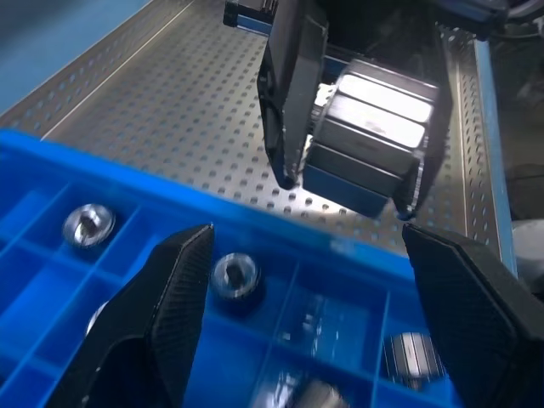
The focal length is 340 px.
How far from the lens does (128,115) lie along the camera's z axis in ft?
1.16

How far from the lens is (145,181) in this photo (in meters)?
0.21

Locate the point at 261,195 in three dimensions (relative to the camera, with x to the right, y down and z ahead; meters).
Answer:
(-0.010, -0.011, 0.293)

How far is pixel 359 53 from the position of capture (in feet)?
0.39

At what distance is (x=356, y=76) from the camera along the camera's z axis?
0.323 ft

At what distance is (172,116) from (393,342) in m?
0.30

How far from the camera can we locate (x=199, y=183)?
30.0 cm

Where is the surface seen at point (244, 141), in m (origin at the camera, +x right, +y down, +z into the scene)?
(-0.028, -0.066, 0.333)

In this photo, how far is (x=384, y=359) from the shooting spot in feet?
0.63

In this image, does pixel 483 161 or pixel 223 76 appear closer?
pixel 483 161

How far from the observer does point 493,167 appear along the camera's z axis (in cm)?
32.4

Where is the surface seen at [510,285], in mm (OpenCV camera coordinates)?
(48, 16, 65)

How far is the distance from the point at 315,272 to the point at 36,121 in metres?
0.32

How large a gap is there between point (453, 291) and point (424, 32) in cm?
8.7

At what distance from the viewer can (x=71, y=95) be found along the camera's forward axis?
358 millimetres

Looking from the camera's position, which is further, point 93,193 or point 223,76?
point 223,76

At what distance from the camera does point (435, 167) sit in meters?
0.11

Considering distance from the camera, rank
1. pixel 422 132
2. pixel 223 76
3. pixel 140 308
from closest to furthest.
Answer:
pixel 140 308
pixel 422 132
pixel 223 76

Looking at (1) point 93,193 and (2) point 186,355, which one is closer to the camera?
(2) point 186,355

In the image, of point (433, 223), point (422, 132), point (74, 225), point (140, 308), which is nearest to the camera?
point (140, 308)

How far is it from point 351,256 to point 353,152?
10.8cm

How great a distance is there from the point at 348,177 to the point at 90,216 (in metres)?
0.20

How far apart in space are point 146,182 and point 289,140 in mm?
147
